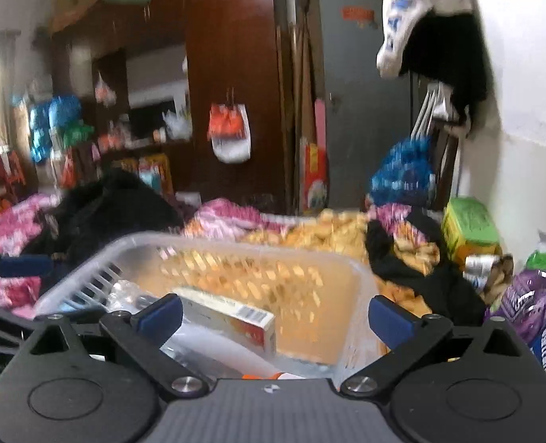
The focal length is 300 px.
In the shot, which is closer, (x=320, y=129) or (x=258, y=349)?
(x=258, y=349)

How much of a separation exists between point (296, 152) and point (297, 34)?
43.16 inches

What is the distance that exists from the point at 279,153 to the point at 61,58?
281.2 centimetres

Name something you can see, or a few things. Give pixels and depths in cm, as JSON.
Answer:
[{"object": "basket", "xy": [240, 245], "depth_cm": 32.2}]

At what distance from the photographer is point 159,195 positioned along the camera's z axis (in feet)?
4.54

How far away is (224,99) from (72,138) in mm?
1609

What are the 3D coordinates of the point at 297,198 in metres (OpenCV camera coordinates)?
(0.208, -0.204, 2.576)

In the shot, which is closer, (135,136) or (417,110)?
(417,110)

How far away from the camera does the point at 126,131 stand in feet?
9.11

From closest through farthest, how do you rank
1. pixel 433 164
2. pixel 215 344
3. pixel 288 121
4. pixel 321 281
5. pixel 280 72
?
pixel 215 344
pixel 321 281
pixel 433 164
pixel 280 72
pixel 288 121

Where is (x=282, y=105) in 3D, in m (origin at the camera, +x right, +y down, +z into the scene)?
(0.071, -0.907, 2.201)

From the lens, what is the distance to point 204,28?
6.652ft

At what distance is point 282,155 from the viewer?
2338 mm

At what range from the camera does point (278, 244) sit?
1148 mm

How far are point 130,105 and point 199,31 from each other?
53.37 inches

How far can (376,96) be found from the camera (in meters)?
2.25

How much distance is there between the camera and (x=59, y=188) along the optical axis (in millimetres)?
2413

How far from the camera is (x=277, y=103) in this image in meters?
2.18
